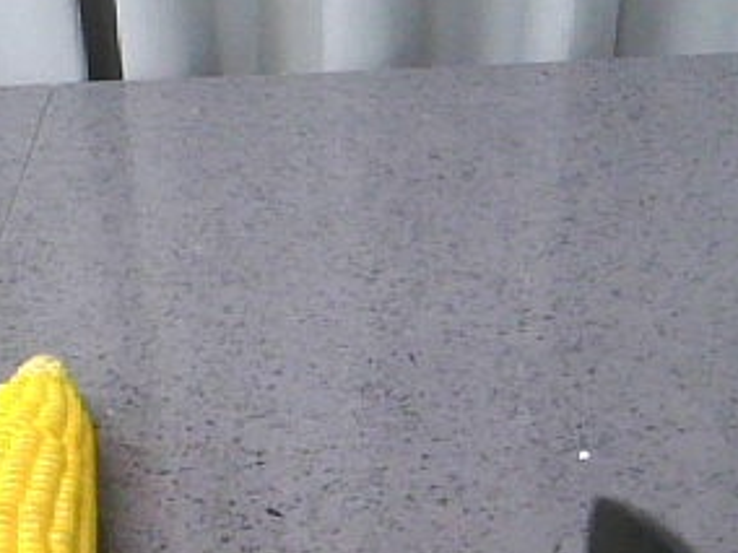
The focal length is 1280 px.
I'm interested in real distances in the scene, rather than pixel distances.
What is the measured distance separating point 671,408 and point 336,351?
121 millimetres

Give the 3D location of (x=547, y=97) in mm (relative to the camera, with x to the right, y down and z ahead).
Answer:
(91, -93, 678)

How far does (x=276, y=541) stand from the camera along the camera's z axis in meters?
0.399

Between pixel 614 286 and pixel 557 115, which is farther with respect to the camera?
pixel 557 115

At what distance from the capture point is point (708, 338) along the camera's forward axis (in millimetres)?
495

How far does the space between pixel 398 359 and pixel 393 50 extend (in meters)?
0.302

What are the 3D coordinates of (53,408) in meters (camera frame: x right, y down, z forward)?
(-0.098, 0.041, 0.390)

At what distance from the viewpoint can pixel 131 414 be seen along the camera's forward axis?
0.453m

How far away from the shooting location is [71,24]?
0.711 m

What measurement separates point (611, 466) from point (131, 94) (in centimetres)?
36.5

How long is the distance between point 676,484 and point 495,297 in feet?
0.395

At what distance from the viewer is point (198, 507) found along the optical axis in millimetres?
412

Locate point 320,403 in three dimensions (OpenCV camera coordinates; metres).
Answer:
(-0.017, 0.046, 0.459)

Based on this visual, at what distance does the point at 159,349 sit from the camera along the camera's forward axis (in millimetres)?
487

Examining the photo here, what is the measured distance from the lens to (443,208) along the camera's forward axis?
1.896 feet

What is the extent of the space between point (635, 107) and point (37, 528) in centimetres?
42.4

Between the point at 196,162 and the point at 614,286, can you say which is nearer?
the point at 614,286

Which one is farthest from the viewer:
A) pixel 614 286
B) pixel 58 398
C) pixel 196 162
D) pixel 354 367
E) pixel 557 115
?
pixel 557 115

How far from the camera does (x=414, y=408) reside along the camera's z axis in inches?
17.98

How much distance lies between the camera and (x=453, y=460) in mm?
433

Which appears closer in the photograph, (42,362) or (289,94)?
(42,362)

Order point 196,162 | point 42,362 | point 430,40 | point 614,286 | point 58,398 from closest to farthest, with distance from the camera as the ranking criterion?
1. point 58,398
2. point 42,362
3. point 614,286
4. point 196,162
5. point 430,40

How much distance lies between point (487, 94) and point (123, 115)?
0.191m
